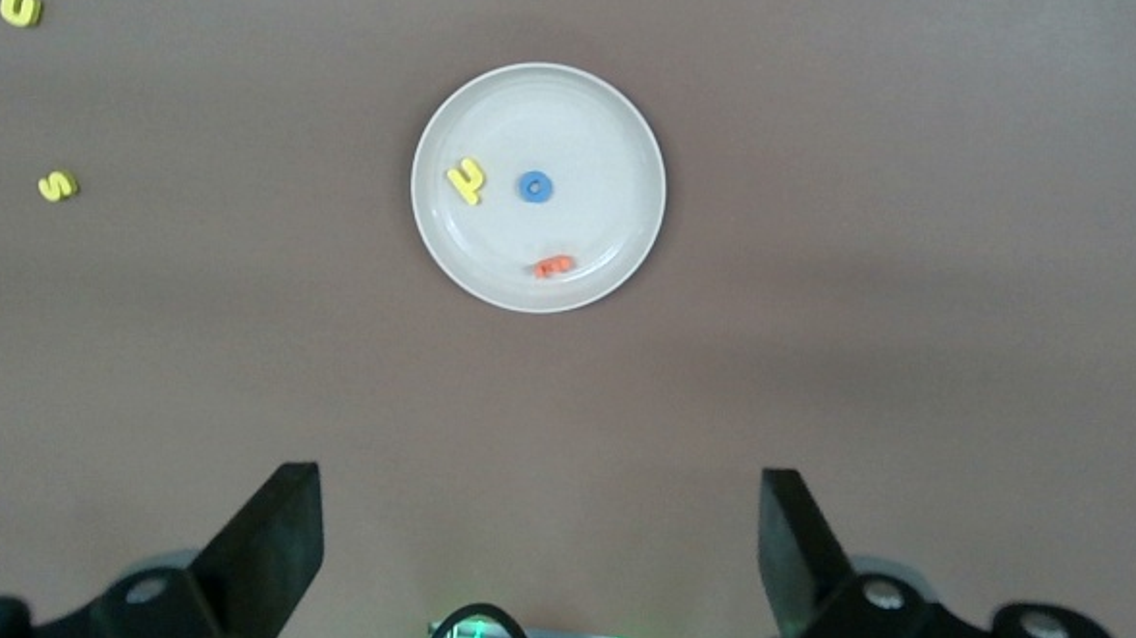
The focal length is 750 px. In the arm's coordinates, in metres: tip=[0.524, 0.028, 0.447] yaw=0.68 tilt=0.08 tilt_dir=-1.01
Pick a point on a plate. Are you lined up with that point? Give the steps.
Plate: at (539, 170)
Going straight down, the gripper lands at: (583, 180)
Error right in the picture: about -0.035 m
Error up in the picture: about 0.008 m
Picture right, in the arm's axes = (cos(yaw), sin(yaw)) = (cos(0.68), sin(0.68)) = (0.778, 0.629)
Picture up, in the arm's axes = (-sin(yaw), cos(yaw)) = (-0.629, 0.778)
Move = error right * picture right + error up * picture up = -0.035 * (0.778, 0.629) + 0.008 * (-0.629, 0.778) = (-0.032, -0.016) m
New position = tip + move = (0.524, 0.028) + (-0.032, -0.016) = (0.492, 0.012) m
Distance to move = sqrt((-0.032)^2 + (-0.016)^2) = 0.036 m
Lined up (within 0.02 m)? 0.036 >= 0.02, so no
